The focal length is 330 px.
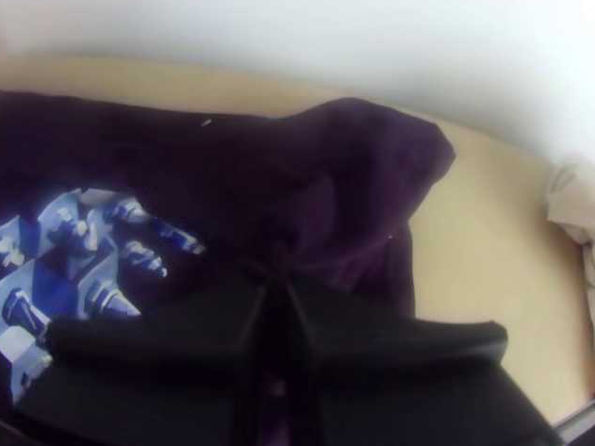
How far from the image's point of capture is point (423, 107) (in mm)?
449

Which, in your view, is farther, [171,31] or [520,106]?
[171,31]

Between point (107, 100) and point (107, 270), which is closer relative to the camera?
point (107, 270)

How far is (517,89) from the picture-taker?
0.359 metres

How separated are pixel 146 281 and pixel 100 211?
3.33 inches

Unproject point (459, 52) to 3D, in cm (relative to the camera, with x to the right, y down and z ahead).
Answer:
(22.7, -22.6, 35.7)

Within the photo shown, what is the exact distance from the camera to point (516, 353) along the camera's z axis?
0.181m

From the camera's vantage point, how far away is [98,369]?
0.037 meters

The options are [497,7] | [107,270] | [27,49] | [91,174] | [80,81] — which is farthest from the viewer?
[27,49]

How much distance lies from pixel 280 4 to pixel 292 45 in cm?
7.0

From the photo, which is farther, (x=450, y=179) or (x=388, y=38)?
(x=388, y=38)

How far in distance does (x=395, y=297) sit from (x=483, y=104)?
1.220 feet

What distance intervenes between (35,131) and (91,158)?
0.414ft

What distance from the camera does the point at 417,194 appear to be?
0.245m

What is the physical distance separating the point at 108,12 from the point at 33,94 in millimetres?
264

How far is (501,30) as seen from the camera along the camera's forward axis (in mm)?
306

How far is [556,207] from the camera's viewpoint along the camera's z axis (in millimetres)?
220

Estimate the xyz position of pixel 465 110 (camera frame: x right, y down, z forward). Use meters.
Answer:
(0.259, -0.164, 0.425)

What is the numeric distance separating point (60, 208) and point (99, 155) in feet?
0.205

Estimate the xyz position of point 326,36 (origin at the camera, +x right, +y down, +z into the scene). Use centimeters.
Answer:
(4.6, -26.7, 41.0)

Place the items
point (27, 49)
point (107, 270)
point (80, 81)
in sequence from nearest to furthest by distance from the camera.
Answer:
point (107, 270)
point (80, 81)
point (27, 49)

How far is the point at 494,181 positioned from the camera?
27.4cm

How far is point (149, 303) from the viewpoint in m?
0.179
